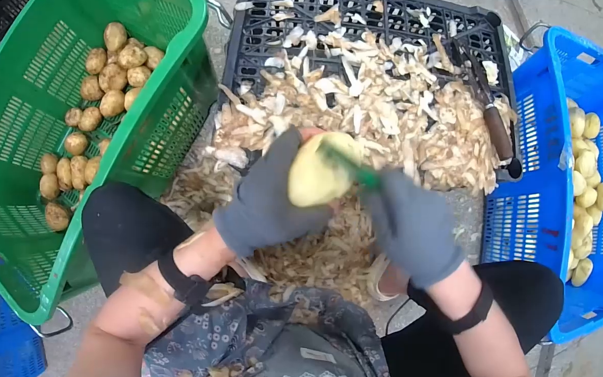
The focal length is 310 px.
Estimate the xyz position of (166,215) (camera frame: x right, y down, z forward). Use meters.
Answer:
(-0.174, 0.039, 0.379)

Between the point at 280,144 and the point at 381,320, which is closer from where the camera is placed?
the point at 280,144

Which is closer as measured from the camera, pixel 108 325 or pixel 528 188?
pixel 108 325

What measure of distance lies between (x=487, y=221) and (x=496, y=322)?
22.35 inches

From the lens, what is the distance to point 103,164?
0.371 meters

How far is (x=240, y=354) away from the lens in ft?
1.271

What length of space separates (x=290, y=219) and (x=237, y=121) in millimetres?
240

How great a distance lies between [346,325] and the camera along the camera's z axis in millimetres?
498

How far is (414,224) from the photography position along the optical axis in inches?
10.35

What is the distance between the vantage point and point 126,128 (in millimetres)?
376

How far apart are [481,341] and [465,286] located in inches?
2.70

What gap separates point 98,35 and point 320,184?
828mm

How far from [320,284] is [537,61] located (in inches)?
28.48

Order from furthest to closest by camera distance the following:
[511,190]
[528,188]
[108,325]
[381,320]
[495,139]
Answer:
1. [381,320]
2. [511,190]
3. [528,188]
4. [495,139]
5. [108,325]

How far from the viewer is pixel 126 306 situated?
26.4 centimetres

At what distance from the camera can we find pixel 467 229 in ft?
2.543

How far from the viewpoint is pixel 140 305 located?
0.871ft

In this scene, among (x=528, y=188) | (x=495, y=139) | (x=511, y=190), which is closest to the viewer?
(x=495, y=139)

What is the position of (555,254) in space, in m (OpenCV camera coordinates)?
(0.491, 0.149, 0.450)

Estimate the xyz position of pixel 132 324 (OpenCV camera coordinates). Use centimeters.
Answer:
(-16.5, 14.1, 25.9)

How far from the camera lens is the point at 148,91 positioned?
1.262ft

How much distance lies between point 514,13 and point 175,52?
44.87 inches
